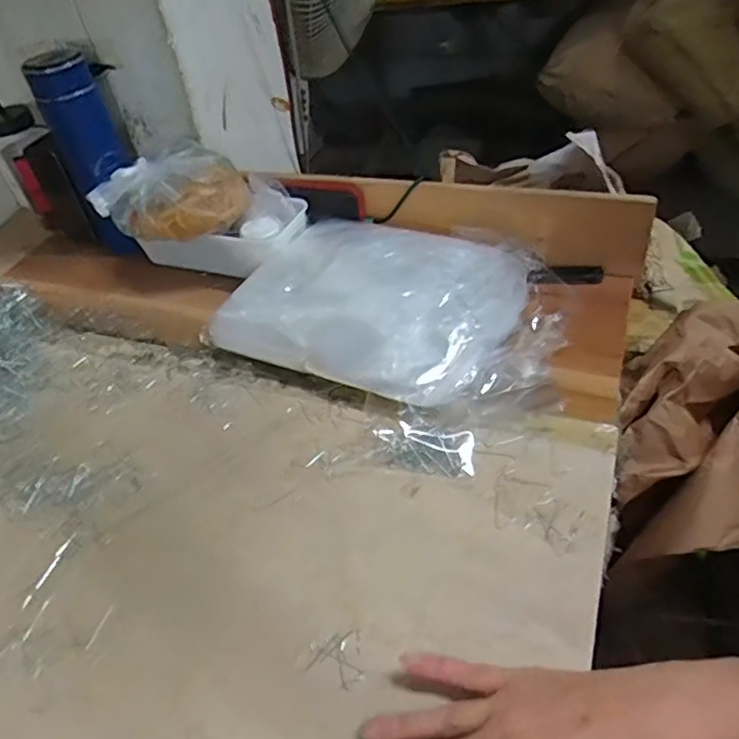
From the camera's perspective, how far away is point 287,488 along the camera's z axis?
0.495 meters

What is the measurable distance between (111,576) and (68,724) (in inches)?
3.77

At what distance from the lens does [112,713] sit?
38.5 cm

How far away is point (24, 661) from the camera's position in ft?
1.358

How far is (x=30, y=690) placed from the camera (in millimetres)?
401

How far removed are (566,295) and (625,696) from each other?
0.378 metres

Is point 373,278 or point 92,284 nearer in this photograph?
point 373,278

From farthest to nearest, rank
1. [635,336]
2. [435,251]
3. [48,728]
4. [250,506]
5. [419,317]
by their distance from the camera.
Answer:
[635,336], [435,251], [419,317], [250,506], [48,728]

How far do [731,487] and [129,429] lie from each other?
1.742 ft

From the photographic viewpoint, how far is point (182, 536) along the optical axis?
466 mm

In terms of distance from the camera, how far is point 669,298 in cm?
75.4

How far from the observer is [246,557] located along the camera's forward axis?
1.482ft

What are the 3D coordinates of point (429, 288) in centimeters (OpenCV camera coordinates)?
(5.3, -7.2, 55.5)

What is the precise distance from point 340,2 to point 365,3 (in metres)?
0.044

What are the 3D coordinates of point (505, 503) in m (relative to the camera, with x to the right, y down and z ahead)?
(0.101, 0.099, 0.465)

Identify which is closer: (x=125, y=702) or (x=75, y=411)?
(x=125, y=702)

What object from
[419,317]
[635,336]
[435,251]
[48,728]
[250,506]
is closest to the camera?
[48,728]

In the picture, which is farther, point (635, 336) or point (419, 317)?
point (635, 336)

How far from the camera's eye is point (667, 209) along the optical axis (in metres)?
1.950

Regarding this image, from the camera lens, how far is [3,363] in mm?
612

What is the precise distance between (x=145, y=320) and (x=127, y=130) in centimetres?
23.2

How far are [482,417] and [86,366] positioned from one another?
39.6cm

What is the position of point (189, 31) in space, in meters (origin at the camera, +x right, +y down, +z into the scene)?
(-0.190, -0.357, 0.656)
